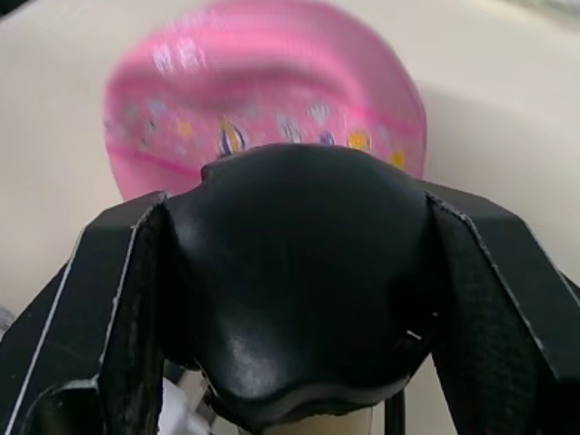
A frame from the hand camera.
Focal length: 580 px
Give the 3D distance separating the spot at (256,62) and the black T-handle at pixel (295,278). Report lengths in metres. 0.222 metres
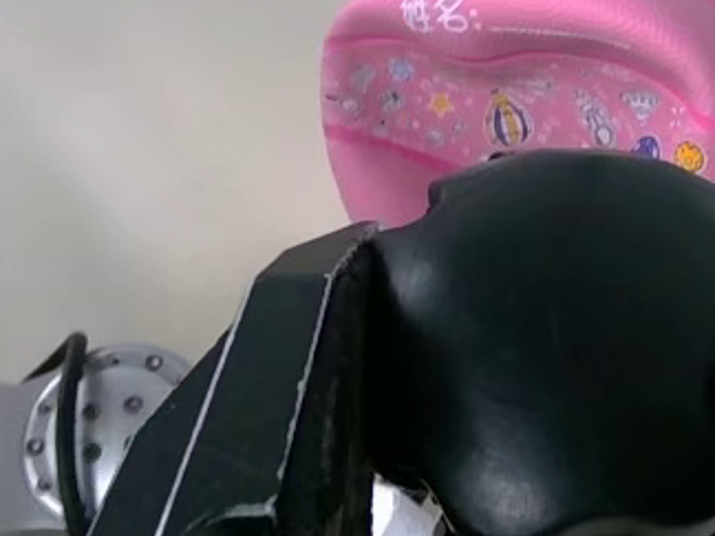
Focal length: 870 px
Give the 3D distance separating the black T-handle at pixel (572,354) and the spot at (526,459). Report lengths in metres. 0.010 metres
